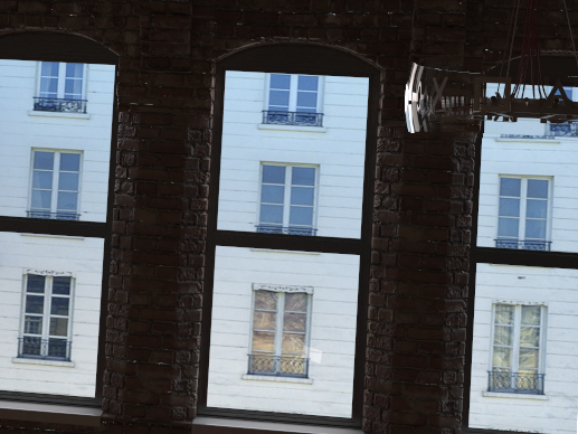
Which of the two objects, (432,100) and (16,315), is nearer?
(432,100)

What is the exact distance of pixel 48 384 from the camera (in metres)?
5.76

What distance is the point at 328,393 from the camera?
576 cm

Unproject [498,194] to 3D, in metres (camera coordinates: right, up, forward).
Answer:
(1.17, 0.14, 5.71)

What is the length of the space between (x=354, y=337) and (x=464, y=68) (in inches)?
114

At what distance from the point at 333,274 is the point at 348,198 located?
438mm

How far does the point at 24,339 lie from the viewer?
574cm

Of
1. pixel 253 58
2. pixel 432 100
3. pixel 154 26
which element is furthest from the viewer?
pixel 253 58

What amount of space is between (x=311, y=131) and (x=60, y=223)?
1.54 metres

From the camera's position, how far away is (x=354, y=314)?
226 inches

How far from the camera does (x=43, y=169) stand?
5699 millimetres

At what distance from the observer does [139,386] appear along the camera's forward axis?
558 centimetres

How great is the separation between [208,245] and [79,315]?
854 millimetres

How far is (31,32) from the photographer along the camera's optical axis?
5605mm

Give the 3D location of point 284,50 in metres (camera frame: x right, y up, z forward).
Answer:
(-0.02, 0.95, 5.61)

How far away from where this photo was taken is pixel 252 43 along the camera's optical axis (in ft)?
17.8

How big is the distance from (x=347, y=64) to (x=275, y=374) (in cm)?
180

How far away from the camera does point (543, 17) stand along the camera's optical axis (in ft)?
17.7

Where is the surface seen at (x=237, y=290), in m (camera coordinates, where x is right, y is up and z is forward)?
(-0.30, -0.41, 5.72)

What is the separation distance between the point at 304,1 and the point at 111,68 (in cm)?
120

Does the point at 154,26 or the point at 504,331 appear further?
the point at 504,331

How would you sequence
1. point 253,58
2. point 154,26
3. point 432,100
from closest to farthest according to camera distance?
point 432,100, point 154,26, point 253,58

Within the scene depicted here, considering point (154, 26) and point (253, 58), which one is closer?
point (154, 26)
